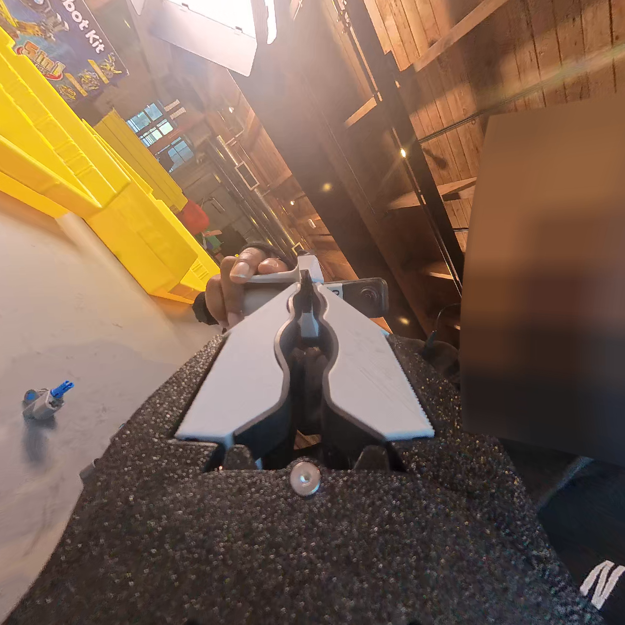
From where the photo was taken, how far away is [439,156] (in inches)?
119.18

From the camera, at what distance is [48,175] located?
0.893 ft

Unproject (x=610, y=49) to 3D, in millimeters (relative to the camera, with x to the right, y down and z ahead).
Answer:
(1865, -1643, 1639)

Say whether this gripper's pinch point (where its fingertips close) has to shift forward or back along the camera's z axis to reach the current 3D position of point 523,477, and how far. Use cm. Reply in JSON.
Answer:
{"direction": "forward", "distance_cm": 6.9}

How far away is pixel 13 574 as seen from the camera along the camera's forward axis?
9.7 cm

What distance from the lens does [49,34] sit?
41.2 centimetres

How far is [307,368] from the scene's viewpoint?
18.24 inches

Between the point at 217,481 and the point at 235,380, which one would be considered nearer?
the point at 217,481

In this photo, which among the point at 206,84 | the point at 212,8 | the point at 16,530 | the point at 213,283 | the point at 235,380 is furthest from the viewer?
the point at 206,84

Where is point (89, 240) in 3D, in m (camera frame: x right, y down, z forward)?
(-0.322, -0.105, 0.379)

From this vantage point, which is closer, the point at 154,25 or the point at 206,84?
the point at 154,25

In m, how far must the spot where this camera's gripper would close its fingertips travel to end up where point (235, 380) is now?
0.09

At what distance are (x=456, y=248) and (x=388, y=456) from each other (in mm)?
3835

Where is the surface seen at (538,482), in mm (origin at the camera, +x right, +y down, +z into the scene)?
(182, 137, 212)

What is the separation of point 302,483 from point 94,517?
0.130 ft

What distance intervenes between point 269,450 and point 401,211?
4452 mm

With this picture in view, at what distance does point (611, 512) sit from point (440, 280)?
15.097 feet

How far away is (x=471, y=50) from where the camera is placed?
2.17 meters

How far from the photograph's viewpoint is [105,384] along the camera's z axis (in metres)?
0.20

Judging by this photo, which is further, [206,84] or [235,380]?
[206,84]

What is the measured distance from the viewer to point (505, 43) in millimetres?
1988

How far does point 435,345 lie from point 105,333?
42.2cm

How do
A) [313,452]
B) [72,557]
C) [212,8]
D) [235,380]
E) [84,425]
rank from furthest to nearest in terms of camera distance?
[212,8]
[313,452]
[84,425]
[235,380]
[72,557]

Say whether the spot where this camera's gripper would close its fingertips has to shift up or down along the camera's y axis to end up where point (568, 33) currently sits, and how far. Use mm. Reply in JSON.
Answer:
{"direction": "up", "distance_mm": 1820}

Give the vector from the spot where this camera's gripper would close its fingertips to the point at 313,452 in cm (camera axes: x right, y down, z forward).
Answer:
(0.1, 19.3, 18.0)

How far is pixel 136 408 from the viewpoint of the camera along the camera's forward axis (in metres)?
0.21

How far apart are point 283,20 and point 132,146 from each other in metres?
3.58
